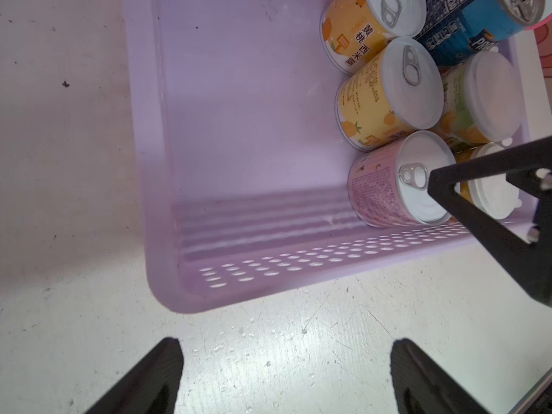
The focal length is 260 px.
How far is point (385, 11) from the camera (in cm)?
21.3
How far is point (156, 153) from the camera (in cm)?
11.4
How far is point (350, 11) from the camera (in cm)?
22.0
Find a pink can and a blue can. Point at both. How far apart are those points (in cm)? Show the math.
Pink can: pixel (382, 193), depth: about 21.8 cm
Blue can: pixel (474, 25), depth: about 21.6 cm
Difference across the image: about 15.3 cm
Depth difference = 21.8 - 21.6 = 0.2 cm
Straight-line distance = sqrt(difference across the image^2 + depth difference^2) = sqrt(15.3^2 + 0.2^2) = 15.3 cm
